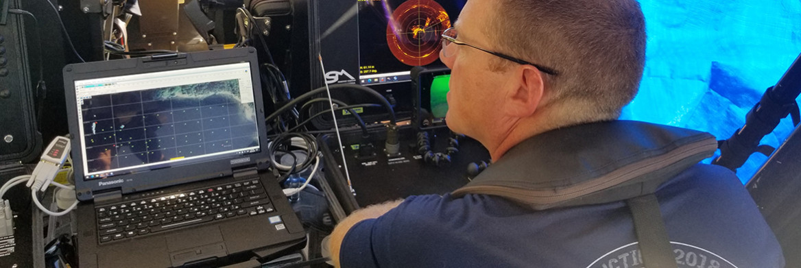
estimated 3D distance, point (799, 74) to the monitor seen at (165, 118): 1.1m
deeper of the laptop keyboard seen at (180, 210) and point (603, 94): The laptop keyboard seen at (180, 210)
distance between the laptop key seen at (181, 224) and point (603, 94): 0.7m
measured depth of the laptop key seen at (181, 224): 1.3m
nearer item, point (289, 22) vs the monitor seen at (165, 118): The monitor seen at (165, 118)
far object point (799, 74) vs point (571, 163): Point (799, 74)
